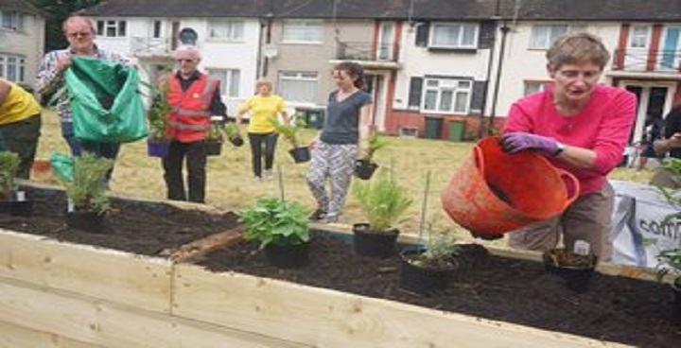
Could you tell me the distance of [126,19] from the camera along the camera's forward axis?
31484 millimetres

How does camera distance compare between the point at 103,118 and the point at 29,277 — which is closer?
the point at 29,277

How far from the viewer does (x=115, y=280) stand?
204cm

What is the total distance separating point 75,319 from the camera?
2.11 meters

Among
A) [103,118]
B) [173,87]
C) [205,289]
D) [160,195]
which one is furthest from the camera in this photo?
[160,195]

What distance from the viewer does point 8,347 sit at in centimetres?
231

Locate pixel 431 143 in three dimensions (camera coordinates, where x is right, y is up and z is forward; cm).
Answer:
(305, 103, 2103)

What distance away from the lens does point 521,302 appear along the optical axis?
191 centimetres

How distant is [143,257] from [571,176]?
1.41m

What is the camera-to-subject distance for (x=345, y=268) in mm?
2180

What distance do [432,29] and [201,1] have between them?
11978 millimetres

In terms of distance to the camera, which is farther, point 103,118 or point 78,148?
point 78,148

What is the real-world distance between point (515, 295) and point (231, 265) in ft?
3.05

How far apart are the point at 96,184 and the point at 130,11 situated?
31436mm

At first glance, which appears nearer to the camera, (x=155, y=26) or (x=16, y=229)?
(x=16, y=229)

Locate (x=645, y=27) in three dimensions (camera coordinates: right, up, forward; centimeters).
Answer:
(1114, 533, 2298)

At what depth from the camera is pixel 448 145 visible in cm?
2075

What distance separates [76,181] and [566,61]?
187cm

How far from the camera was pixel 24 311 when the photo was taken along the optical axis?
2.20m

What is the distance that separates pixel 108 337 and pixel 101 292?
5.8 inches

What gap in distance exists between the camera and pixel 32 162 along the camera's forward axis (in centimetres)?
504

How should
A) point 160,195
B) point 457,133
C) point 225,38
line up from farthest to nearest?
point 225,38
point 457,133
point 160,195

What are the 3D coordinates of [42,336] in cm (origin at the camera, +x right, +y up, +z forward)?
(-104, -57, 220)
